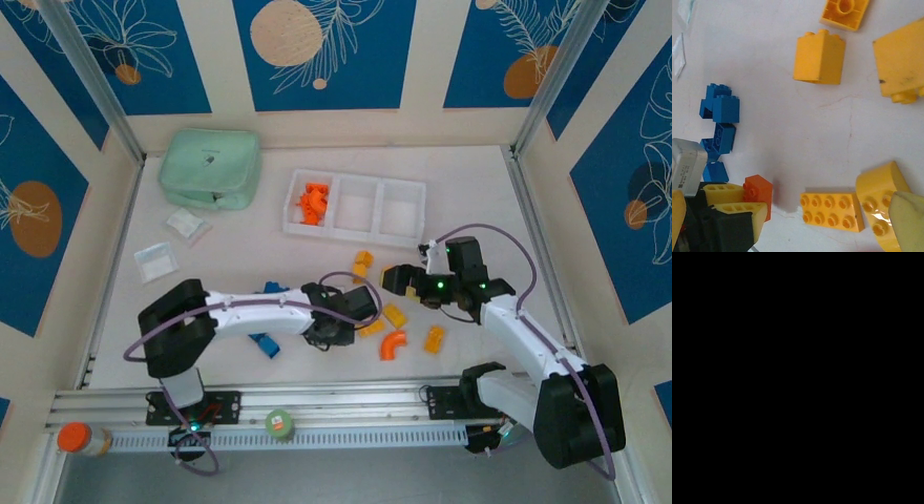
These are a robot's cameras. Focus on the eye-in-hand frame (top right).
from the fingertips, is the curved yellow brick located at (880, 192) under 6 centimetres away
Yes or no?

no

